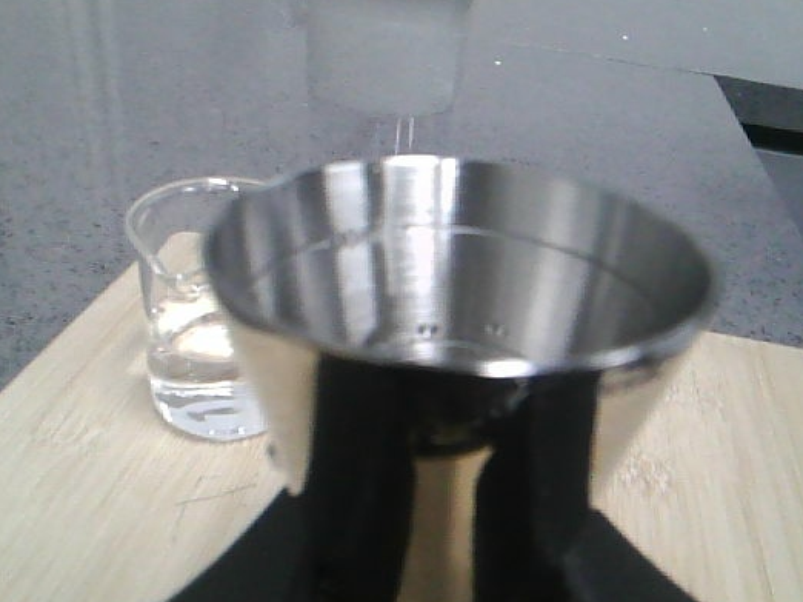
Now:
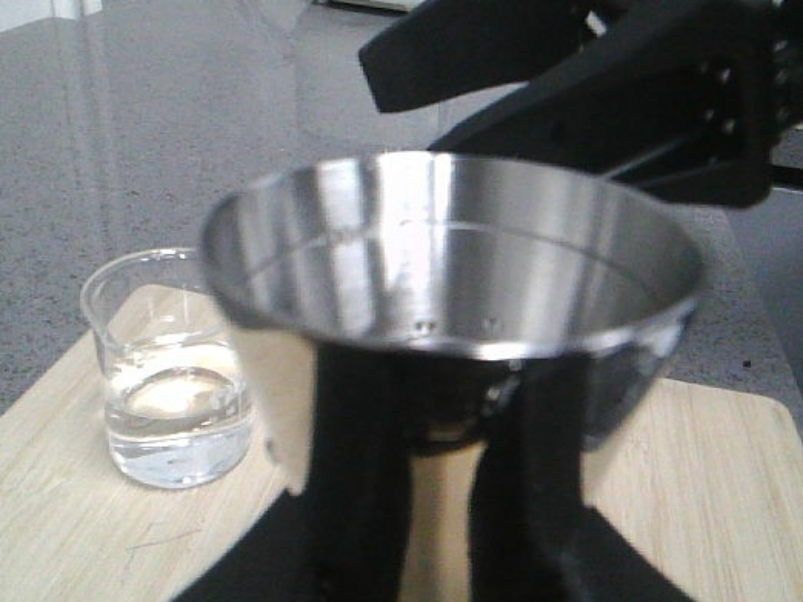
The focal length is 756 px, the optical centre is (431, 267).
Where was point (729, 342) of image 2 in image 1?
[789, 303]
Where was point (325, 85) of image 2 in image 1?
[345, 43]
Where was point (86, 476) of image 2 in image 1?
[127, 426]
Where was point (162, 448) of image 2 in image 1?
[209, 397]
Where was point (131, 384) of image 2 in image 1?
[176, 325]
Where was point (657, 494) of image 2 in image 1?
[741, 455]
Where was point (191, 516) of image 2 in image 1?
[244, 469]
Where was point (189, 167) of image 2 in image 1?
[211, 119]
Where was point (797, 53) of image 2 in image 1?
out of view
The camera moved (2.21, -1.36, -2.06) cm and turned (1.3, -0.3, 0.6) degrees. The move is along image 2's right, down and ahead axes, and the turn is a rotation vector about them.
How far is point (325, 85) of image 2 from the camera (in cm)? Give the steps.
Match in image 1: (345, 43)
Lens distortion: small
Corrected for the turn = (345, 43) rotated by (-1.3, 0.3, -0.6) degrees = (347, 63)
Shift in x = 347 - 325 = 22 px
Pixels from centre = 347 - 431 = -84 px
Depth = (focal length * move right - pixels from centre * move ahead) / shift = (756 * 2.21 - (-84) * (-2.06)) / 22 = (1670.76 - 173.04) / 22 = 1497.72 / 22 = 68.1 cm
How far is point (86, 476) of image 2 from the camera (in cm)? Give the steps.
Match in image 1: (127, 426)
Lens distortion: small
Corrected for the turn = (127, 426) rotated by (-1.3, 0.3, -0.6) degrees = (132, 447)
Shift in x = 132 - 86 = 46 px
Pixels from centre = 132 - 431 = -299 px
Depth = (focal length * move right - pixels from centre * move ahead) / shift = (756 * 2.21 - (-299) * (-2.06)) / 46 = (1670.76 - 615.94) / 46 = 1054.82 / 46 = 22.9 cm
